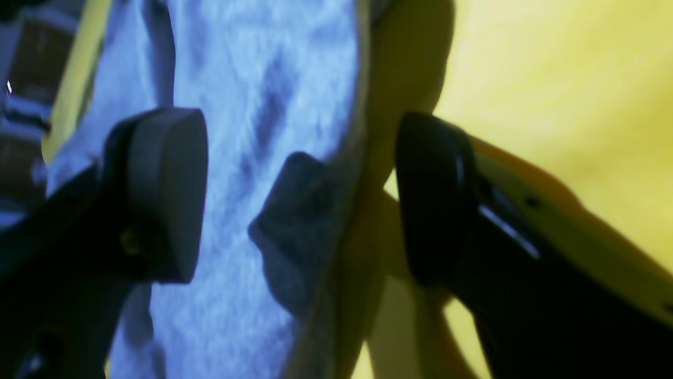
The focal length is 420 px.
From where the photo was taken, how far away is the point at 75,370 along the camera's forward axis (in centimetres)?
6.9

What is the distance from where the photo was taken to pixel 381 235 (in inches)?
5.25

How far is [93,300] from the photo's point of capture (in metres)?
0.07

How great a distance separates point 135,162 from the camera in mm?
80

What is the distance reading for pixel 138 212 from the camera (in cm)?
8.2

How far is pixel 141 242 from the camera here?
0.09 metres

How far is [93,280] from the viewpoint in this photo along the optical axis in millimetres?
74
